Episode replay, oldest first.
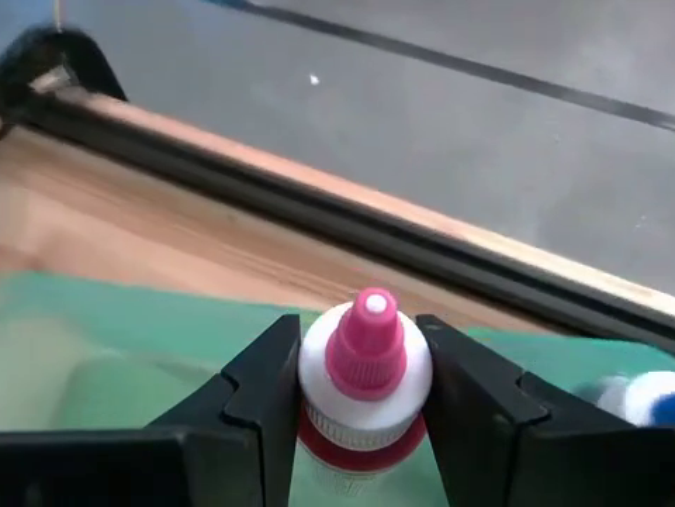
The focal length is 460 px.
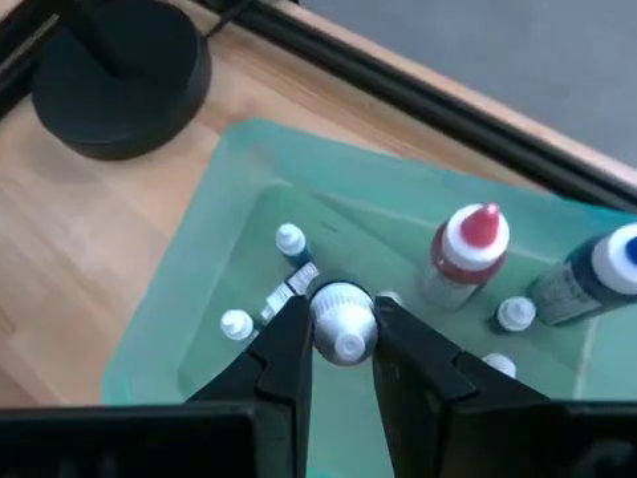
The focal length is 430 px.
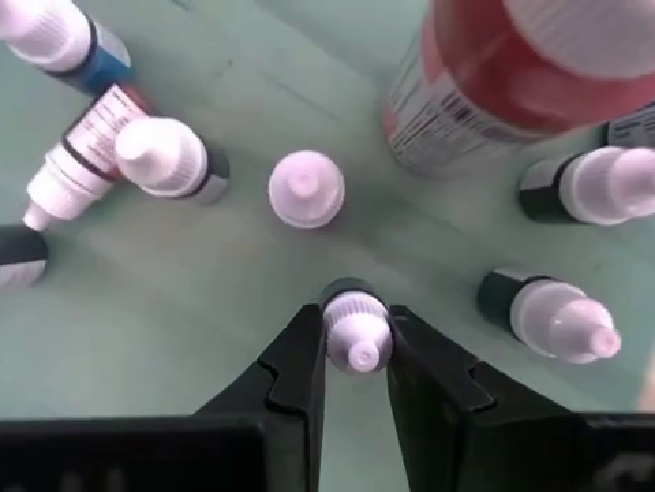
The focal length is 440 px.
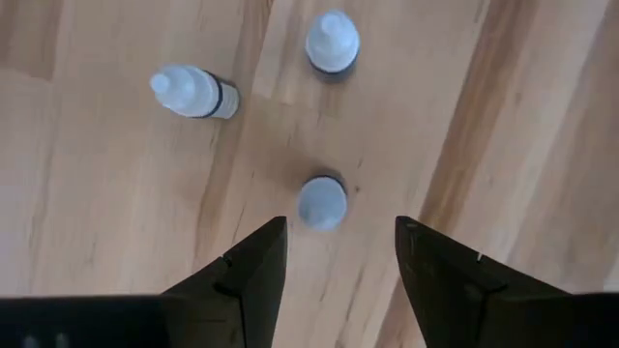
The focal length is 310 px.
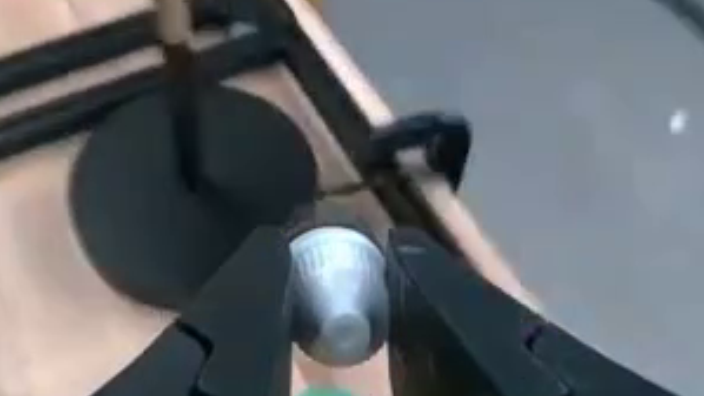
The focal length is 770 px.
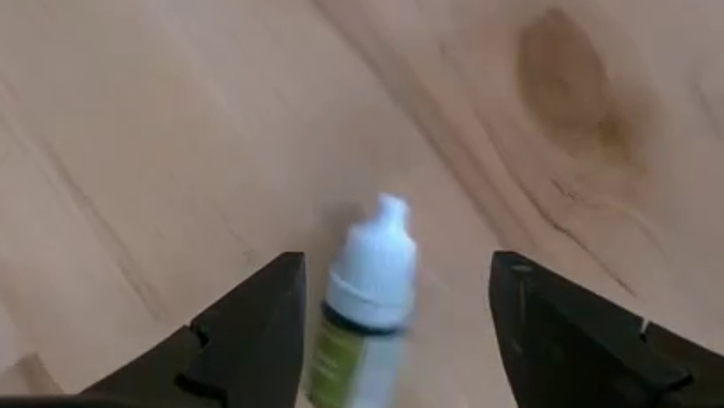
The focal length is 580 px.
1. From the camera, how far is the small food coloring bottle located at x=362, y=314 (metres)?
0.13 m
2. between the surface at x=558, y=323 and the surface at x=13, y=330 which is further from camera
the surface at x=13, y=330
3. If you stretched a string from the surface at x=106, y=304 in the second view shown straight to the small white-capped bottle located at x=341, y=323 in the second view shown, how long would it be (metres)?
0.27 m
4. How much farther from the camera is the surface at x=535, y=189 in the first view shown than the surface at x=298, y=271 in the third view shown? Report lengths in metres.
1.17 m
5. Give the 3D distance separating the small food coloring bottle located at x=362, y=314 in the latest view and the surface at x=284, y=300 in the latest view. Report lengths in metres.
0.04 m
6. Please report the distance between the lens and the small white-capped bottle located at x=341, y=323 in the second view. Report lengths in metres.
0.09 m
